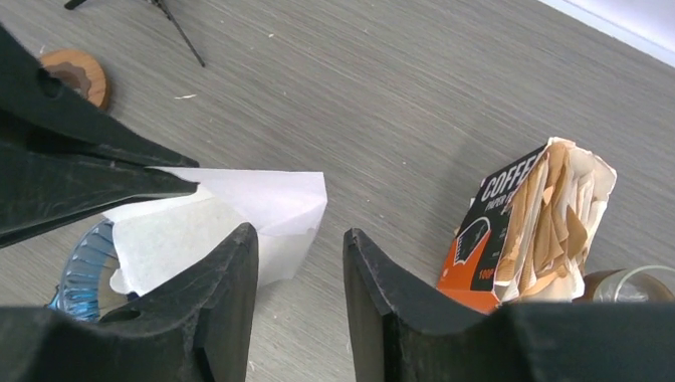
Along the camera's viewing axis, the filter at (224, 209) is 7 in out.
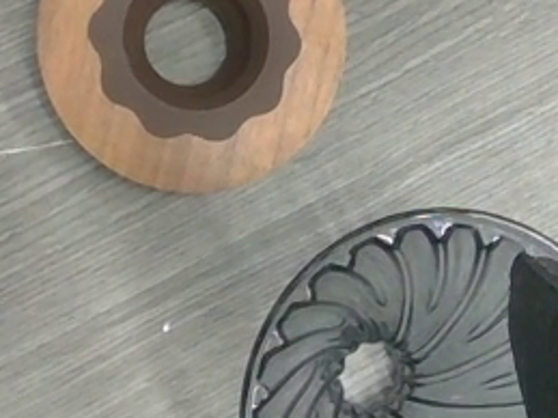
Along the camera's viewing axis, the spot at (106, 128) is 12 in out.
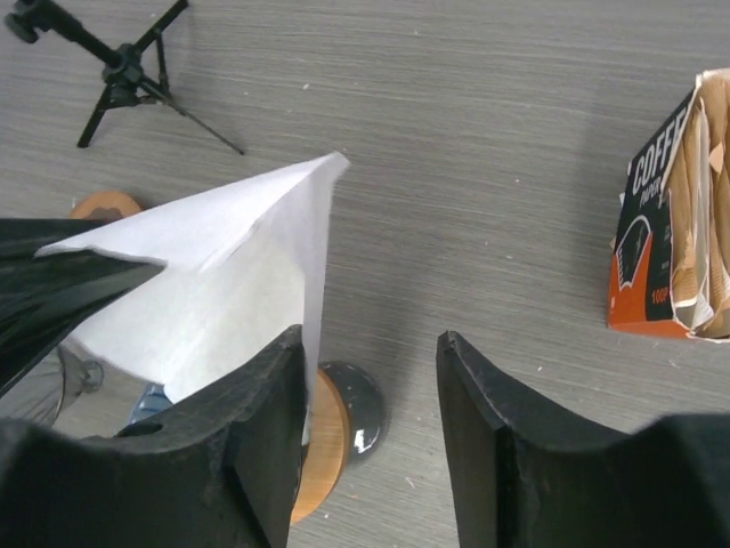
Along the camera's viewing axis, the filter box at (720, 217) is 9 in out.
